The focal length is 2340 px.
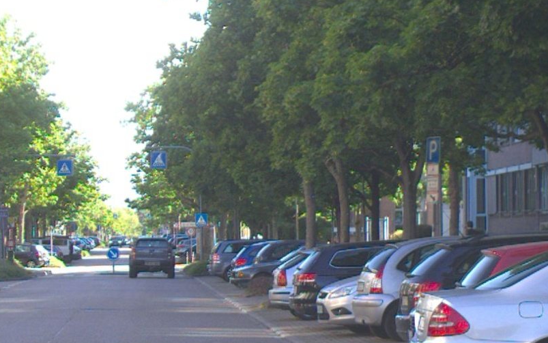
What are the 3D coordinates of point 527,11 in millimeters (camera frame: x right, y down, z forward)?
(3767, -2361, 35024)

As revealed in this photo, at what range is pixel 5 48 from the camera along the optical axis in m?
73.7

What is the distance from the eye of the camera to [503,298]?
19.5m

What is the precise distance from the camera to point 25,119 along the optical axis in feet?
244

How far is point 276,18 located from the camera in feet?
171

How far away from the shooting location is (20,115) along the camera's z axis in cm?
7778

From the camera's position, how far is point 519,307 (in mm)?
19477

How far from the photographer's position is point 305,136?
2001 inches

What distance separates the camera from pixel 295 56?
51.4 metres

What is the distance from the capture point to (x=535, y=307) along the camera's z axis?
19.4m
